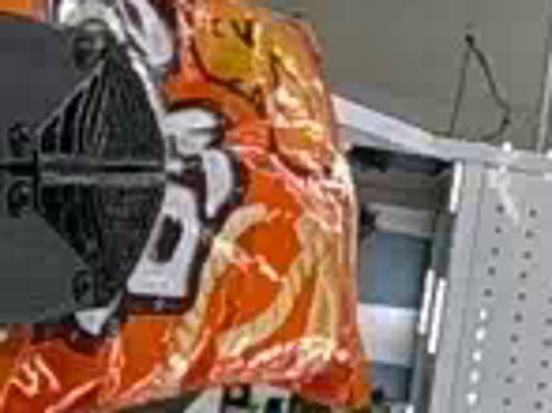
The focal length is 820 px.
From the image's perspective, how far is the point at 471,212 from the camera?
24.08 inches

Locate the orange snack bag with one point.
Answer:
(279, 264)

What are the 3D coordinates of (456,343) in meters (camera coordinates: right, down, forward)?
(0.137, 0.104, 0.609)

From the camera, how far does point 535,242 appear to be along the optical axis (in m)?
0.607

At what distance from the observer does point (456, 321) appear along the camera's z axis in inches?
23.98

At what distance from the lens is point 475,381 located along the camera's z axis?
60.7 centimetres

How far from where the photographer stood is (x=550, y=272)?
1.986ft

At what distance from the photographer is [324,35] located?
2.278 metres

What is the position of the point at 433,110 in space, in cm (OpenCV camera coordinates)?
(44.4, -26.8, 223.8)

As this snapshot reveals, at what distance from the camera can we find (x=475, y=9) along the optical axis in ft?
7.319

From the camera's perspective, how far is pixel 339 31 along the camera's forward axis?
7.454ft
